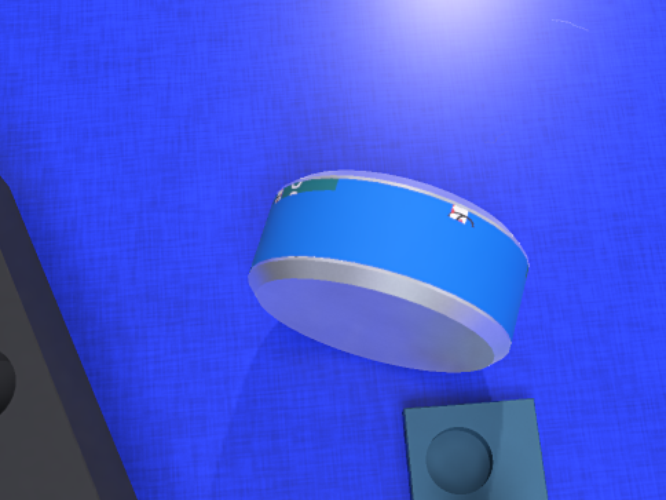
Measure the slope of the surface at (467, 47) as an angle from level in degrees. Roughly 0 deg
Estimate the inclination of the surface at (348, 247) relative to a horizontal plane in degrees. Roughly 16 deg
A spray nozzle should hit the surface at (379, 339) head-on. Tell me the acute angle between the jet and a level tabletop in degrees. Roughly 0 deg
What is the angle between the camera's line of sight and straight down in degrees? Roughly 21 deg
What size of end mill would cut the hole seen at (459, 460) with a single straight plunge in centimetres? Roughly 2 cm
